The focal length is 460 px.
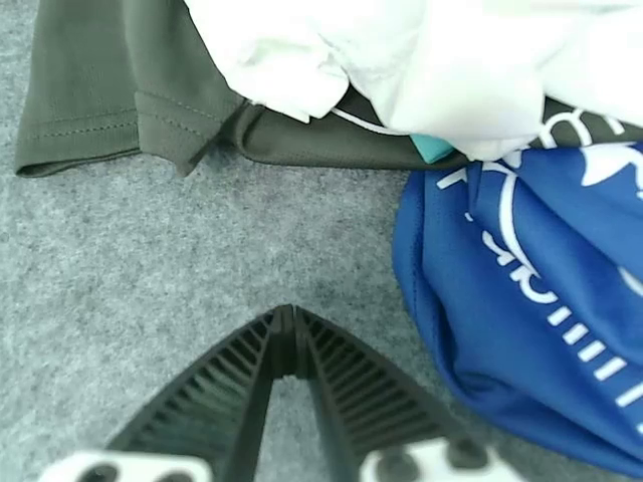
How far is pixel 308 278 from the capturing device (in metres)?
0.162

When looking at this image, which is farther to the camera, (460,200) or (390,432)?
(460,200)

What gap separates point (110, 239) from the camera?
0.168m

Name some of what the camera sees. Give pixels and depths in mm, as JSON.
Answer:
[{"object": "olive shirt", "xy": [90, 90], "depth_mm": 171}, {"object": "blue shirt", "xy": [522, 291], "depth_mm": 134}]

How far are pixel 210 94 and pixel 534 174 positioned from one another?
10.4cm

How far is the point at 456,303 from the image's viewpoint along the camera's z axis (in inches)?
5.40

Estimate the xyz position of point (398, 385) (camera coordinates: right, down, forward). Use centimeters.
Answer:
(1.9, 3.2, 9.8)

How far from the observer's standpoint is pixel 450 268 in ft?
0.458

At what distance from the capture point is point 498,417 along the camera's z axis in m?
0.128

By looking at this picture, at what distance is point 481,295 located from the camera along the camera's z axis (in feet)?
0.444

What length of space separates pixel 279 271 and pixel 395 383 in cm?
7.3

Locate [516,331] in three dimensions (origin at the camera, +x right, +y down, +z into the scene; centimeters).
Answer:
(5.9, 2.7, 13.1)

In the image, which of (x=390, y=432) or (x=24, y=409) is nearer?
(x=390, y=432)

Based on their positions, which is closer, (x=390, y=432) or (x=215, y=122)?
(x=390, y=432)

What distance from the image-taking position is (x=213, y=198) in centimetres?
16.8

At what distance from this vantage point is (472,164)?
14.3 cm

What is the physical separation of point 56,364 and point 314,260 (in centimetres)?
9.8

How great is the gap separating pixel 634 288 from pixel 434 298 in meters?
0.053
